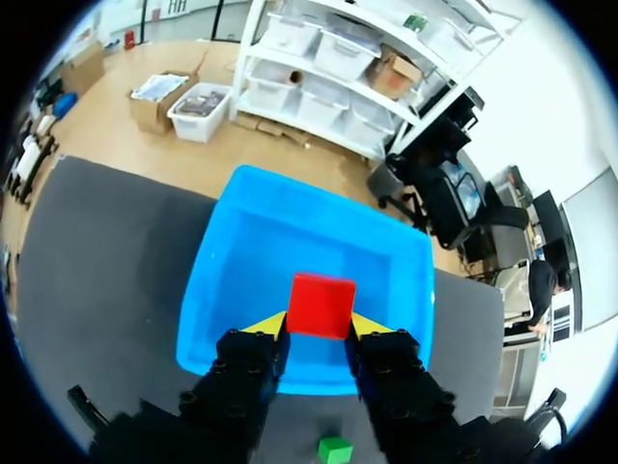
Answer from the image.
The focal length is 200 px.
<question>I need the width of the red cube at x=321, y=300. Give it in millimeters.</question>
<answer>33 millimeters</answer>
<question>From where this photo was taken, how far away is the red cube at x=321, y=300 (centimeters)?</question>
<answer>10.2 centimeters</answer>
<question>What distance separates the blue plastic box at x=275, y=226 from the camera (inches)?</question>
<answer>8.8 inches</answer>
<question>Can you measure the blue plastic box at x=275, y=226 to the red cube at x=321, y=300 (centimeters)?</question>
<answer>13.8 centimeters</answer>
